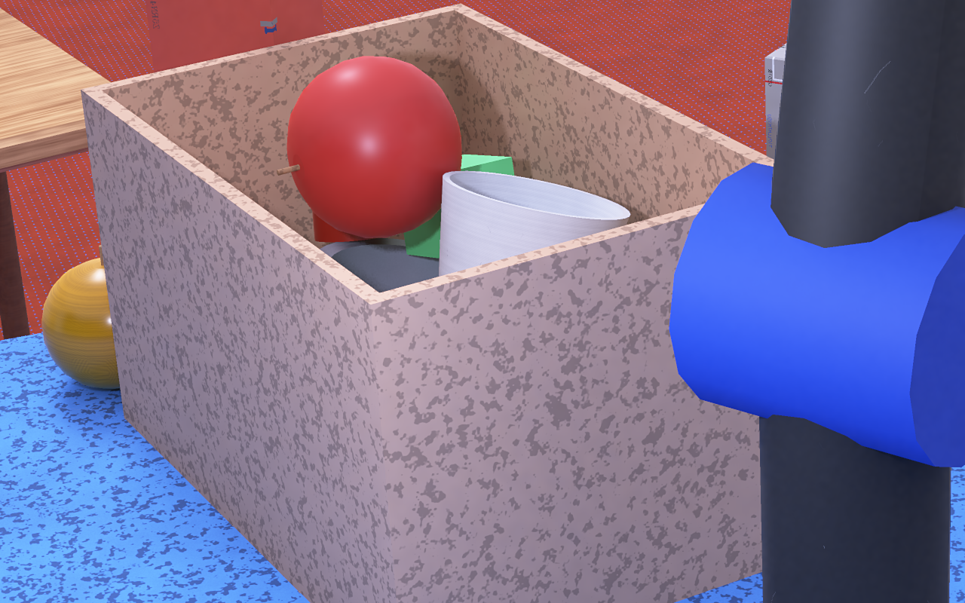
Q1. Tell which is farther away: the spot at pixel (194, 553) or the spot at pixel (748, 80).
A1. the spot at pixel (748, 80)

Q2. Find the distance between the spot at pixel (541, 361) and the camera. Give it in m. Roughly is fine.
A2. 1.0 metres

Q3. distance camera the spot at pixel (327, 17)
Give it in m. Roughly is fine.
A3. 4.0 metres

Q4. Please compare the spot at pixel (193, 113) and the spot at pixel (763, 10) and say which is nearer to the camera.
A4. the spot at pixel (193, 113)

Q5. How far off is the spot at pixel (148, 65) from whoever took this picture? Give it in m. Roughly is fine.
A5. 3.8 metres

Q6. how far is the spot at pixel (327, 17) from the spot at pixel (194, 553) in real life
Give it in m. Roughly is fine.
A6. 2.9 metres

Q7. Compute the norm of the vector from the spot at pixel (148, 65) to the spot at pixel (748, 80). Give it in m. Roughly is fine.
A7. 0.9 metres

